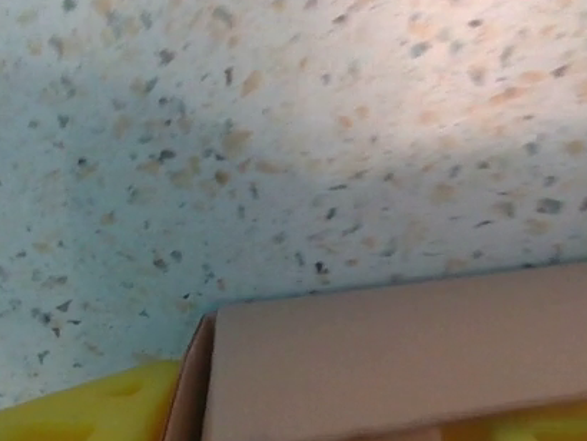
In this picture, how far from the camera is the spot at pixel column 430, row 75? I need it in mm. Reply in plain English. Estimated at 92 mm.
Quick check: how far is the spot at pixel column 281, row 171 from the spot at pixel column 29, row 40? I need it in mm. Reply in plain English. About 44 mm, straight-line.
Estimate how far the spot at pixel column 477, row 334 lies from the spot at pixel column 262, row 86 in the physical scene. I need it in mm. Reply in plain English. Just about 51 mm.
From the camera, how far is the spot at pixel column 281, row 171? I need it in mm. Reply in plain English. About 95 mm from the camera.
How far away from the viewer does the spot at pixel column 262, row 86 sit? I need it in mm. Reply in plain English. Approximately 89 mm.
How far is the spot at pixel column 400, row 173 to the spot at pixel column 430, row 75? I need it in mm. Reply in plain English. Roughly 18 mm in a straight line.
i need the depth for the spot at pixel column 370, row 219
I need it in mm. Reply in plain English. The camera is 100 mm from the spot at pixel column 370, row 219.
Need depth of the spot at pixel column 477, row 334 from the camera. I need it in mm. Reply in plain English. The spot at pixel column 477, row 334 sits about 84 mm away.
